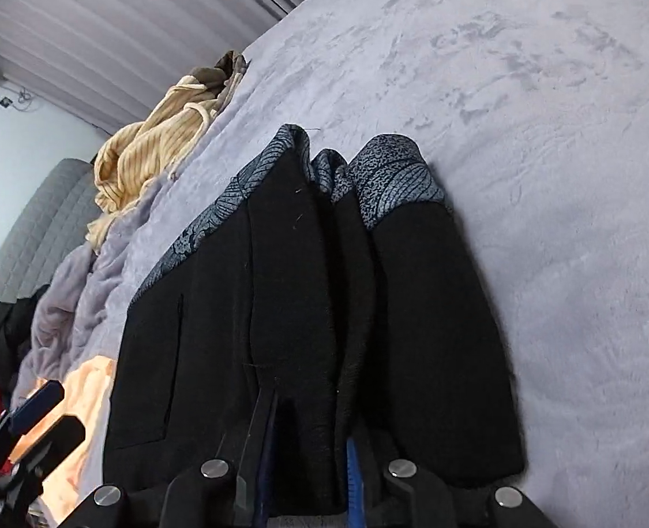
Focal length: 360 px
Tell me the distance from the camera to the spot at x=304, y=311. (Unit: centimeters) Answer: ~13.3 centimeters
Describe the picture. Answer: Gripper jaws reach toward a dark cloth item with a patterned edge on a soft grey surface, with other rumpled fabrics behind it.
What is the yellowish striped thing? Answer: A crumpled piece of cloth
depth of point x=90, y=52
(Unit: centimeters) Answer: ~148.9 centimeters
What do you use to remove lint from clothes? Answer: A lint roller
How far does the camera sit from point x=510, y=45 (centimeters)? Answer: ~19.1 centimeters
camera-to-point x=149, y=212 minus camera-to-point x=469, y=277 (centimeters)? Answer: ~68.8 centimeters
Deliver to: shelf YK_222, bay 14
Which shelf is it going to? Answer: YK_222
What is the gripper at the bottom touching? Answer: Black fabric
